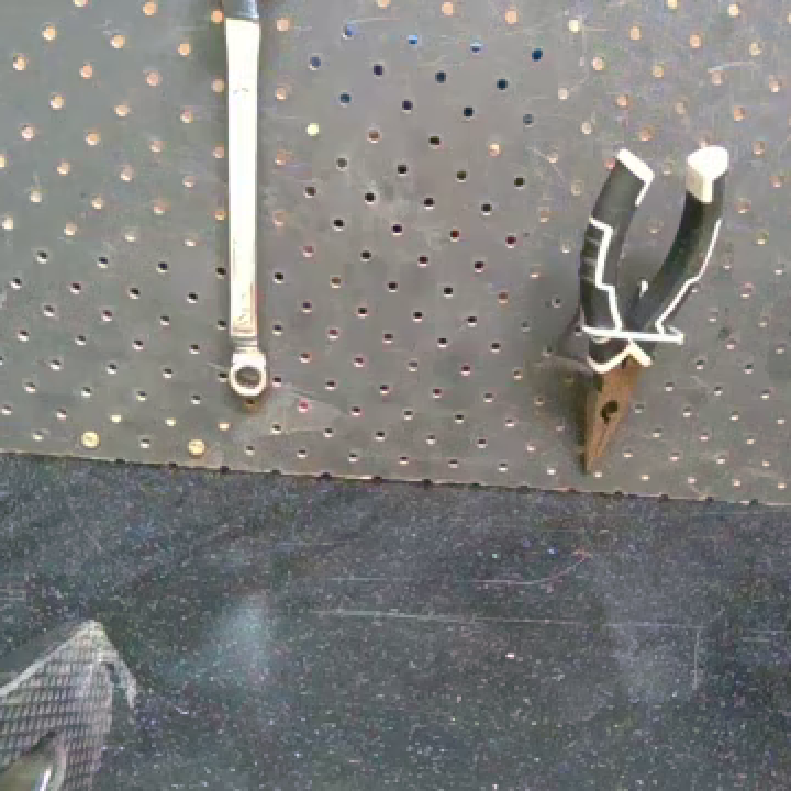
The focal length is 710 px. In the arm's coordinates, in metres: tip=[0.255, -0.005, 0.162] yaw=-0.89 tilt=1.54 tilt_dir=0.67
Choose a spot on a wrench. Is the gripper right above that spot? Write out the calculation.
Wrench: at (242, 198)
Where the gripper would land: below the image
Offset right in the image ≈ -0.097 m
Offset up in the image ≈ 0.236 m
Image right, in the arm's axes = (cos(yaw), sin(yaw)) = (cos(-0.89), sin(-0.89)) = (0.629, -0.777)
Image up, in the arm's axes = (-sin(yaw), cos(yaw)) = (0.777, 0.629)
Move = offset right × image right + offset up × image up = -0.097 × (0.629, -0.777) + 0.236 × (0.777, 0.629) = (0.122, 0.224) m
Target = tip + move = (0.255, -0.005) + (0.122, 0.224) = (0.377, 0.219) m
Length of the move = √(0.122² + 0.224²) = 0.255 m
Lined up (within 0.02 m)? 0.255 ≥ 0.02, so no
